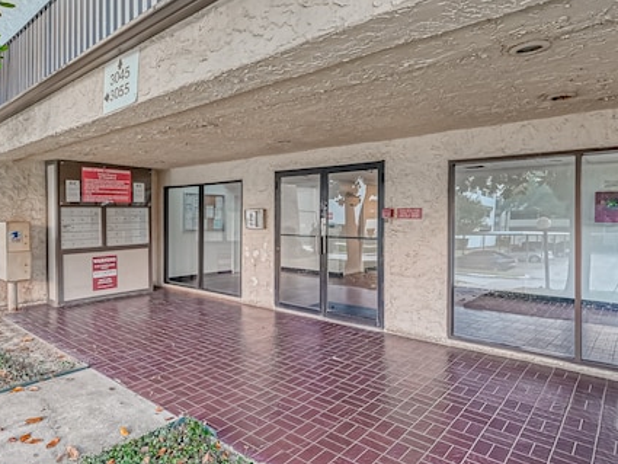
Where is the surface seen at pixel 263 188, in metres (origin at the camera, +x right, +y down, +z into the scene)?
(-0.73, -0.73, 6.68)

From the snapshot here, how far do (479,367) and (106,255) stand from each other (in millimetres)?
6442

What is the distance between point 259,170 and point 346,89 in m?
3.80

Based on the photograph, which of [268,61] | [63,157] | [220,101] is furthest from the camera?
[63,157]

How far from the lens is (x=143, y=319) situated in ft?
20.2

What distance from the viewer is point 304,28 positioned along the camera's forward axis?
6.42 ft

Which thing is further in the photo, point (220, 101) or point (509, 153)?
point (509, 153)

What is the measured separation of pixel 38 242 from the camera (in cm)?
700

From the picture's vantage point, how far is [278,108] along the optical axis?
3584mm

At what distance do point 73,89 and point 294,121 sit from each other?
2.19 meters

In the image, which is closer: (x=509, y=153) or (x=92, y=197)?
(x=509, y=153)

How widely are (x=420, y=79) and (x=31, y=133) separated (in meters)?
4.61

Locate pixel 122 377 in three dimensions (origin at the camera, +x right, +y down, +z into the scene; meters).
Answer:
(-1.77, 1.38, 3.96)

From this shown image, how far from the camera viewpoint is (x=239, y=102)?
3296mm

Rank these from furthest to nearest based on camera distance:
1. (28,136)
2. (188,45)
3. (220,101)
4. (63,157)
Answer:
(63,157) > (28,136) > (220,101) > (188,45)

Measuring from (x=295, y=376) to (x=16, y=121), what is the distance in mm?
4894

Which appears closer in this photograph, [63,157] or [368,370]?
[368,370]

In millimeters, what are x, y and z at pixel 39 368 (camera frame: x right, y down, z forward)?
(-2662, 1347, 4133)

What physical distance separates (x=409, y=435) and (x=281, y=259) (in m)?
3.96

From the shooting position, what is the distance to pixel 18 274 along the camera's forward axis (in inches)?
254

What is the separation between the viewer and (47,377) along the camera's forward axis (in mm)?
3889

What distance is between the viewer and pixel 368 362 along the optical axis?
171 inches

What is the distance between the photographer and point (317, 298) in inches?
246
